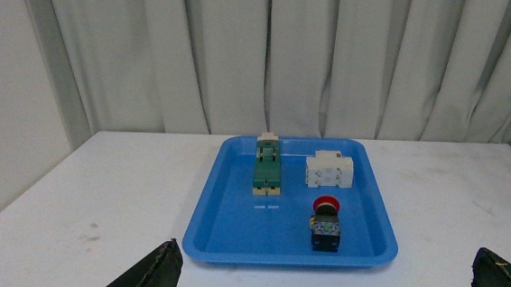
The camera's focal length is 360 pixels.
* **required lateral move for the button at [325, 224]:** right
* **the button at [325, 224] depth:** 18.4 in
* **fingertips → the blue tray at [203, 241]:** 15.4 in
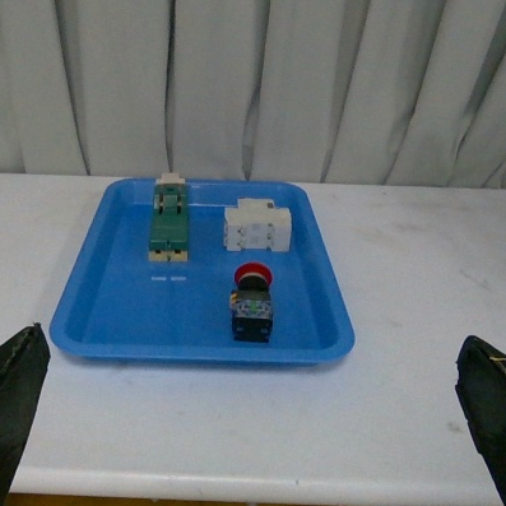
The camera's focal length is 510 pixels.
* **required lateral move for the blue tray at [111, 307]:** left
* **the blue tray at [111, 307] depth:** 20.0 in
